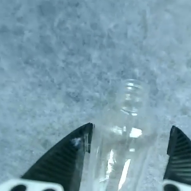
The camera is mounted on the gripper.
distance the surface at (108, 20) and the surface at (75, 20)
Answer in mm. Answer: 20 mm
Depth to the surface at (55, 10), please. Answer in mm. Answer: 111 mm
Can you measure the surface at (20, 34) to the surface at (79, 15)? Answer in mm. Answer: 41 mm
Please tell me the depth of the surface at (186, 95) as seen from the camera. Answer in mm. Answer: 121 mm
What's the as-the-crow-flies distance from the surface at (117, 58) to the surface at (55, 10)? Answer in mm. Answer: 47 mm
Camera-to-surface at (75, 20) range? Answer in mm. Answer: 111 mm
